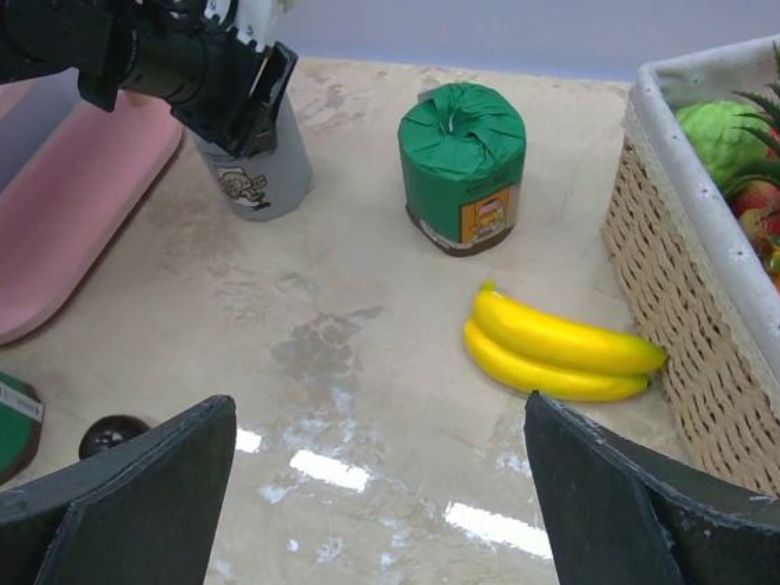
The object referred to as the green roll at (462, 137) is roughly fifteen centimetres long.
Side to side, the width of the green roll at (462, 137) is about eleven centimetres.
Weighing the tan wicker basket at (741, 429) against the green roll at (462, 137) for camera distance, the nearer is the tan wicker basket.
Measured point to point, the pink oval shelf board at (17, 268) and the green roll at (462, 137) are fifty-one centimetres apart.
